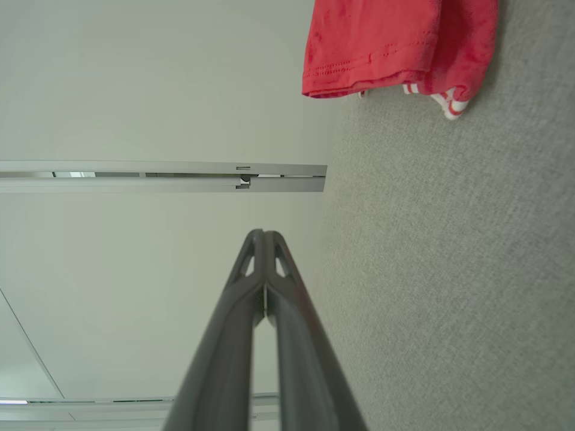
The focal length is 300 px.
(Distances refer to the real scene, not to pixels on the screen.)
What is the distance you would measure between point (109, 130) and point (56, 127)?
3.88 inches

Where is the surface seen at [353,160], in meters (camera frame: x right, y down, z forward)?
(0.070, -0.058, 0.326)

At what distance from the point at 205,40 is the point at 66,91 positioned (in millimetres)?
248

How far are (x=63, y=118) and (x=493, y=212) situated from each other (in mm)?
598

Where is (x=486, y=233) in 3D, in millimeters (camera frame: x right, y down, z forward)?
(100, 9, 159)

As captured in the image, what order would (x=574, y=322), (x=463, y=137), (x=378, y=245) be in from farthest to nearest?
(x=378, y=245), (x=463, y=137), (x=574, y=322)

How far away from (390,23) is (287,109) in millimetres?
382

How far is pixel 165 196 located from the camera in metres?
0.56

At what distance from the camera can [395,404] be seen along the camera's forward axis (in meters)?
0.24

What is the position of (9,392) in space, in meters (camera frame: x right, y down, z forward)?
(-0.792, 0.512, 0.735)

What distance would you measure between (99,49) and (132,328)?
0.61m

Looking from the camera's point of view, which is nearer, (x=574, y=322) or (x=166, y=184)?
(x=574, y=322)

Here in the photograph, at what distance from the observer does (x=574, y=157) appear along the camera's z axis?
0.12m

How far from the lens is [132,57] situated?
445mm

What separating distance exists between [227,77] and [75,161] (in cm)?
31.2

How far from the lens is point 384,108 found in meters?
0.26

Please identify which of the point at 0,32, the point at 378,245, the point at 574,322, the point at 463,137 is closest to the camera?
the point at 574,322

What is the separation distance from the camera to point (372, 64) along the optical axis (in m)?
0.18

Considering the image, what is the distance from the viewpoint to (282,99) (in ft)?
1.71

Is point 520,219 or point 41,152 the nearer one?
point 520,219

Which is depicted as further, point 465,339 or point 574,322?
point 465,339

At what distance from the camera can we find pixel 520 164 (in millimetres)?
141

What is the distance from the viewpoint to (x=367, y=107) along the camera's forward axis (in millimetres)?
293
